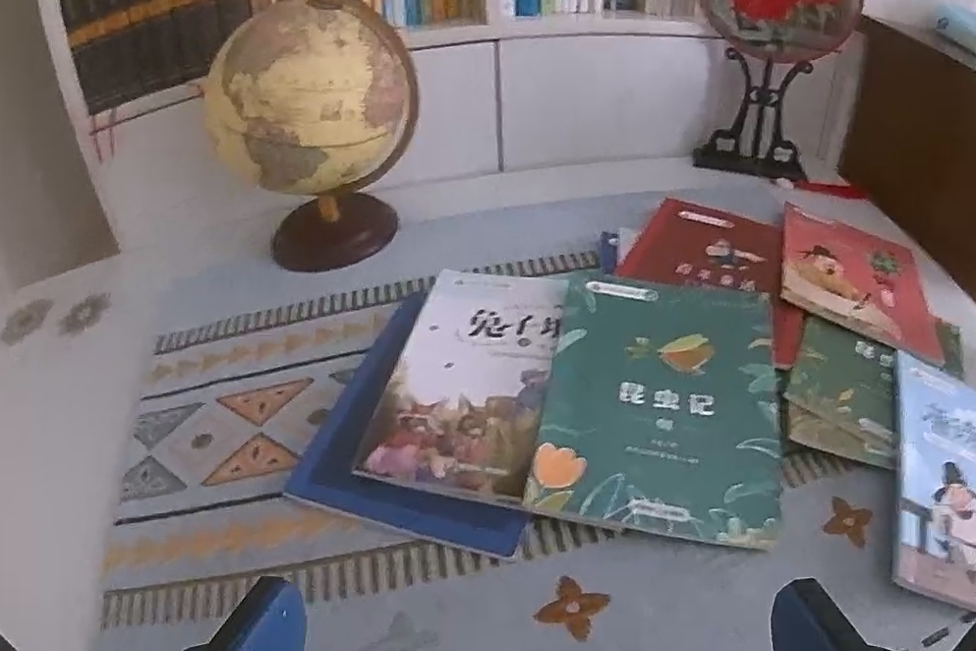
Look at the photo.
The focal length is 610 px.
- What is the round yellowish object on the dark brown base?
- A globe
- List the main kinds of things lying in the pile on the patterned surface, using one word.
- Books
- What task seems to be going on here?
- The gripper seems to be about to pick up or tidy the items spread out on the patterned surface.
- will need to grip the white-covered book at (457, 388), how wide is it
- 11.5 cm.
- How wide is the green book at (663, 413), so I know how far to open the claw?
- 16.8 cm.
